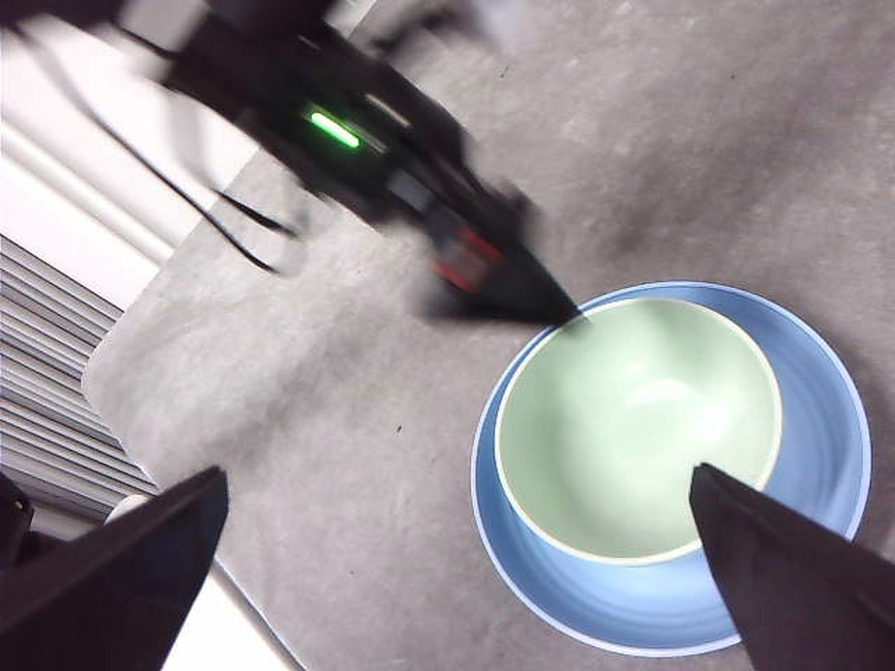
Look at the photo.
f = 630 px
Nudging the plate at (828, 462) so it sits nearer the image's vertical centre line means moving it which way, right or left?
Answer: left
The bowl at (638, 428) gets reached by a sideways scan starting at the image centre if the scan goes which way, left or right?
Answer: right
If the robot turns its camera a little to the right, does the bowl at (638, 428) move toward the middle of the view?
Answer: yes
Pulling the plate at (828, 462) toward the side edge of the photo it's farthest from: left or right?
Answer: left
